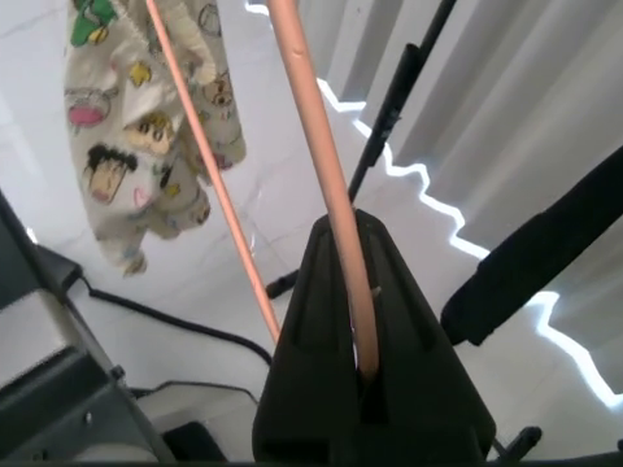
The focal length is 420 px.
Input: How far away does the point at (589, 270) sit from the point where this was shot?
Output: approx. 115.1 cm
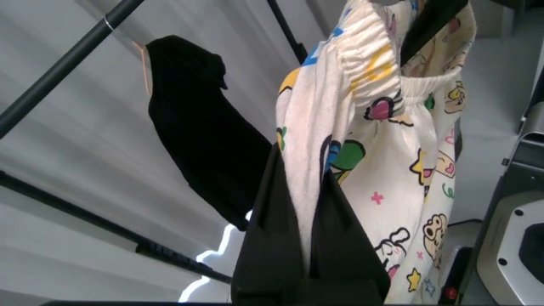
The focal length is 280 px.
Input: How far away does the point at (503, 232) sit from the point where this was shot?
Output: approx. 30.0 cm
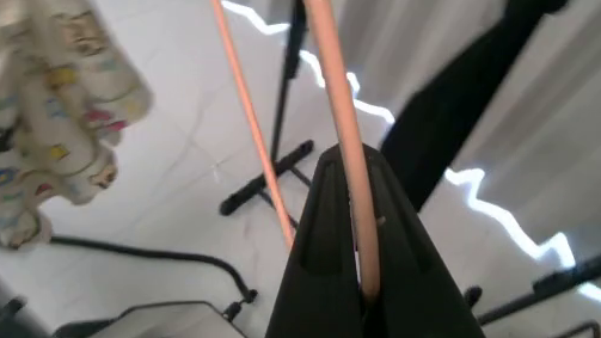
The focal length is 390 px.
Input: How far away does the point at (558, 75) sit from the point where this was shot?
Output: approx. 93.8 cm
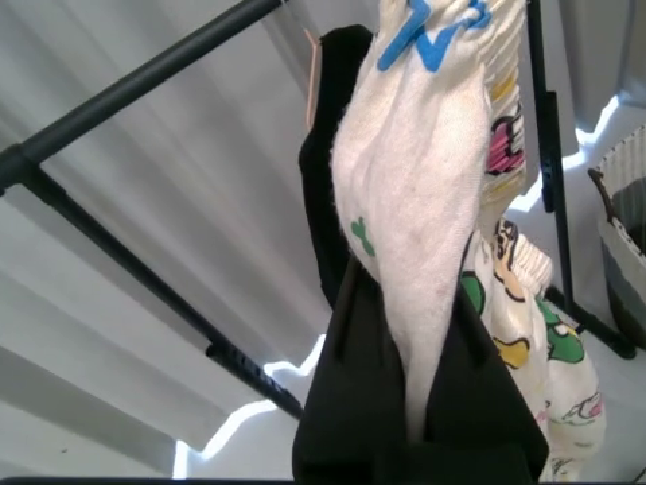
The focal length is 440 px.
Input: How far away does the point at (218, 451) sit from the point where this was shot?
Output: approx. 139.8 cm
